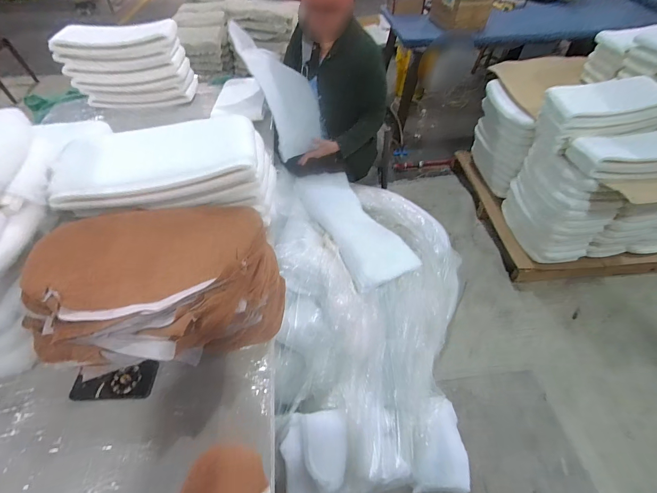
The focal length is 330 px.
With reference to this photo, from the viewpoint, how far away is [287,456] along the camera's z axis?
893 millimetres

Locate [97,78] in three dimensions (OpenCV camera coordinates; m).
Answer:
(-0.967, -0.704, 1.380)

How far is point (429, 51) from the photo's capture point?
6.806ft

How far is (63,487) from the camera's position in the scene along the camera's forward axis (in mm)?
592

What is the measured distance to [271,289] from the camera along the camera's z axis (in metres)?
0.728

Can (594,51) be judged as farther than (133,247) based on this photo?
Yes

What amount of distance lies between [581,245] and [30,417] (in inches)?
78.91

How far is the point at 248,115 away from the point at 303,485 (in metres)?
1.247

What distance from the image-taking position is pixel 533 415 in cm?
121.0

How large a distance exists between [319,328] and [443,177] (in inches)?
63.34

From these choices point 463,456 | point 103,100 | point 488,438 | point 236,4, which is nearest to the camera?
point 463,456

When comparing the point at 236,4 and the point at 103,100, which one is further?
the point at 236,4

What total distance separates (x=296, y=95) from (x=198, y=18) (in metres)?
1.556

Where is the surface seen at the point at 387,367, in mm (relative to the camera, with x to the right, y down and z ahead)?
(201, 407, 1112)

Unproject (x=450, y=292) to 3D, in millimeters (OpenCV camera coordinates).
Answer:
(509, 190, 1371)

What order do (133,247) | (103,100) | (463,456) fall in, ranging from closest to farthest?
(133,247), (463,456), (103,100)

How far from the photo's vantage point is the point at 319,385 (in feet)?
3.446

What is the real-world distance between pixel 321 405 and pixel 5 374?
0.783 m

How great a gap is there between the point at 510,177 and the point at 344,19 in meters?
1.140

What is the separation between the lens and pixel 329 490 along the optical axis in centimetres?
90.8

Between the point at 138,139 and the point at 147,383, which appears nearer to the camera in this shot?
the point at 147,383

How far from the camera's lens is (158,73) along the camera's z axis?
1.378 meters

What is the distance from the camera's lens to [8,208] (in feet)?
2.181
